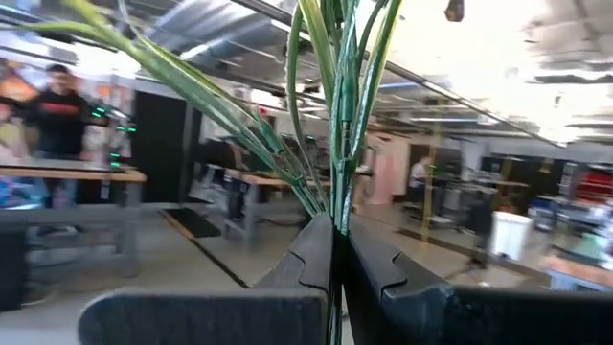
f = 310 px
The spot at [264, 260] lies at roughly 321 centimetres from the camera.
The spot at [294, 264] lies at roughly 7 centimetres from the camera.
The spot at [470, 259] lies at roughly 406 centimetres from the camera.
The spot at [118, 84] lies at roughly 406 centimetres from the camera.
